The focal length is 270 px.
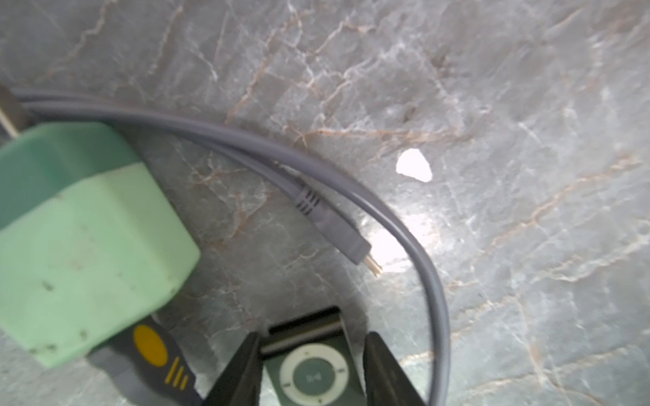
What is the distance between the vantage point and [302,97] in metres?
0.078

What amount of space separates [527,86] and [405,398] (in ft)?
0.295

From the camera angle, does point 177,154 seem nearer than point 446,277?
Yes

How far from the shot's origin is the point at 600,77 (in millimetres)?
87

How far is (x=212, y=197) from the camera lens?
3.21 inches

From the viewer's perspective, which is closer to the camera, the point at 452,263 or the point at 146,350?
the point at 146,350

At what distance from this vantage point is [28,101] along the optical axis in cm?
6.8

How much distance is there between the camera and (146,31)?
69 millimetres

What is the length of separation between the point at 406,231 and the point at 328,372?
49 millimetres

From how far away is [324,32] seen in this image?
7.4 cm

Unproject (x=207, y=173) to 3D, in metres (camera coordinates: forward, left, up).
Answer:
(0.080, 0.036, 0.009)

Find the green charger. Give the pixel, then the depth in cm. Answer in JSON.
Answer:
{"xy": [57, 245], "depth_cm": 5.5}

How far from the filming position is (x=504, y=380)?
0.113 meters

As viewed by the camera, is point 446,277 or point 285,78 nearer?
point 285,78

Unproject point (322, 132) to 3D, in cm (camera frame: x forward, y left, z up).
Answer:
(8.1, 0.1, 2.0)

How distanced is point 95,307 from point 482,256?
11.5cm

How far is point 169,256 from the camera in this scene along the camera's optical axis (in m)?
0.065

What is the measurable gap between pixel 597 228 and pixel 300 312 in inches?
4.26
